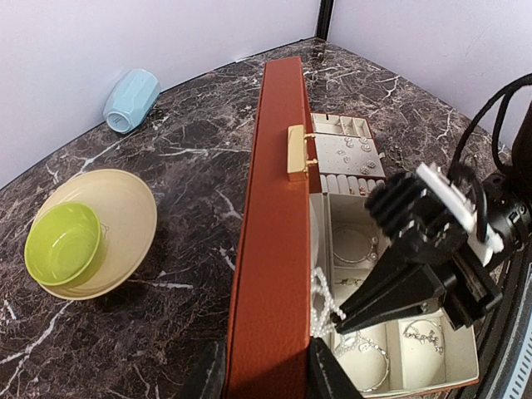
If this photo were rotated 180 degrees, which side would the green bowl near (63, 238) be on, right or left?
right
If you were aiming the camera, would you swing it right or left to put the green bowl near (63, 238) dead centre?
left
With 12 o'clock as straight ahead, which is closer to the direction of the plate near (120, 199) for a viewer in front of the camera looking back at it: 9 o'clock or 3 o'clock?
3 o'clock
